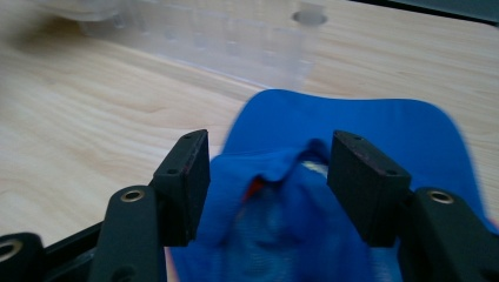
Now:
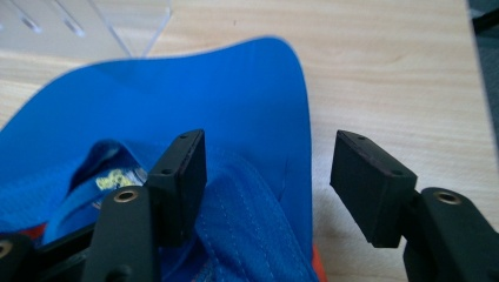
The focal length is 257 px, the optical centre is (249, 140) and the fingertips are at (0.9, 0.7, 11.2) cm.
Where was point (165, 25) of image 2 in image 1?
[308, 73]
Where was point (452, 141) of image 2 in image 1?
out of view
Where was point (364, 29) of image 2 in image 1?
[457, 109]
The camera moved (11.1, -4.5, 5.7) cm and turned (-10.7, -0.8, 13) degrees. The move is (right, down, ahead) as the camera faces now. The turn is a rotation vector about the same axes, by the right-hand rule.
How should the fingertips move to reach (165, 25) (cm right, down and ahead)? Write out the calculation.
Same point in image 1: (308, 73)
Lens distortion: small
Without the rotation = (308, 73) rotated by (10.7, 0.8, -13) degrees = (293, 5)
Parallax in x = 293 − 165 = 128 px
Pixels from centre = 293 − 249 = 44 px
Depth = (focal length × move right − pixels from centre × move ahead) ÷ parallax = (257 × 11.1 − 44 × 5.7) ÷ 128 = (2852.7 − 250.8) ÷ 128 = 2601.9 ÷ 128 = 20.3 cm
Right of the camera = (x − centre x) × depth ÷ focal length = (165 − 249) × 20.3 ÷ 257 = -6.6 cm
Down from the camera = (y − centre y) × depth ÷ focal length = (25 − 140) × 20.3 ÷ 257 = -9.1 cm
From the fingertips = (right, down, depth) − fingertips = (-6.6, -9.1, 20.3) − (0.9, 0.7, 11.2) = (-7.5, -9.8, 9.1) cm
Would closing now pinch that exact spot? no
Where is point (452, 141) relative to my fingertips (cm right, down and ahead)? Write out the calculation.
Same point in image 1: out of view, so can't triangulate
Estimated depth ≈ 13.3 cm
Right of the camera ≈ 10.7 cm
Down from the camera ≈ 0.0 cm
From the fingertips = (right, down, depth) − fingertips = (10.7, 0.0, 13.3) − (0.9, 0.7, 11.2) = (9.8, -0.7, 2.1) cm
Would closing now pinch that exact spot? no
